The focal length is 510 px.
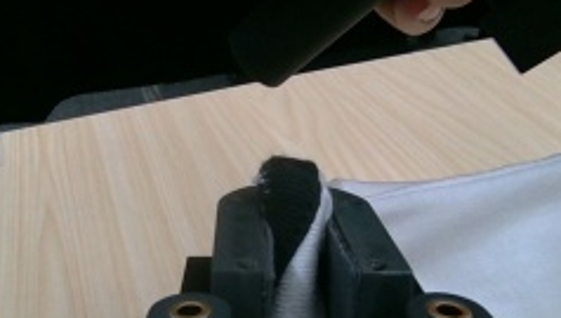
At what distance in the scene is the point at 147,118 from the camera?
1.246 ft

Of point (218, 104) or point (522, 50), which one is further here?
point (218, 104)

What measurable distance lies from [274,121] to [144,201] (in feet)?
0.396

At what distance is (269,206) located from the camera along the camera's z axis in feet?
0.321

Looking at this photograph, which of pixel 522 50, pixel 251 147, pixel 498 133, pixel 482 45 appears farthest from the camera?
pixel 482 45

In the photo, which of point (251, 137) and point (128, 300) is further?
point (251, 137)

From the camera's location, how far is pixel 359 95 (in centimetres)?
41.8

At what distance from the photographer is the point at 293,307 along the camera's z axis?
88 millimetres

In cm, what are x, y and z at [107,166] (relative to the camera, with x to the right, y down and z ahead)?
(-11.7, 0.5, 33.6)

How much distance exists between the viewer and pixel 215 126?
0.376m

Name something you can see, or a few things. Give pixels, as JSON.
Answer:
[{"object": "white cloth", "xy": [555, 255]}]

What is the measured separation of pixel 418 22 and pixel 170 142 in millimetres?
240

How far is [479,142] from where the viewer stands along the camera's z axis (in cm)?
37.6

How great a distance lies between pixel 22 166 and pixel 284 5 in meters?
0.254

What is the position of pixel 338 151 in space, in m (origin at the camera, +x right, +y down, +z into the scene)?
(0.039, -0.004, 0.361)

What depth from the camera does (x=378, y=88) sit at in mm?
428

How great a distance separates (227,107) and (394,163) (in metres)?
0.133

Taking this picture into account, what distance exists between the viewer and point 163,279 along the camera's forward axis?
0.876 ft
